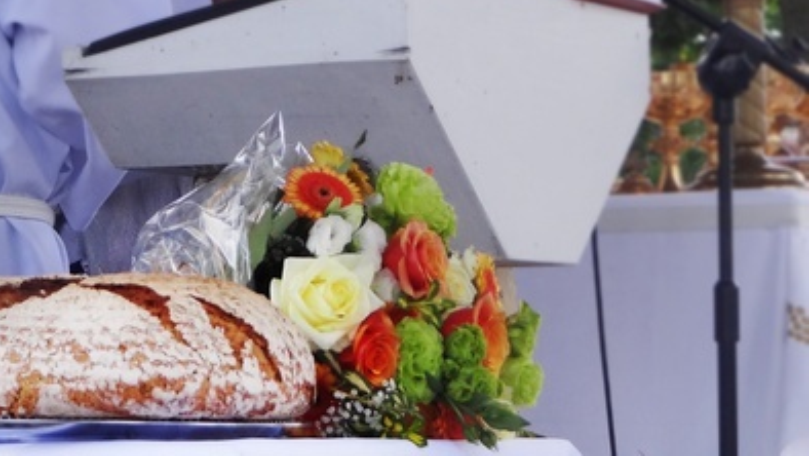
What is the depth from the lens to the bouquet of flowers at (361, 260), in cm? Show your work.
Opposite edges: (225, 168), (528, 435)
True span across the line of sight ≈ 28.1 cm
Span in the image = √((528 - 225)² + (435 - 168)²) = 404 px
Focal length ≈ 3690 px
Depth = focal length × true span / span in the image = 3690 × 28.1 / 404 = 256.7 cm
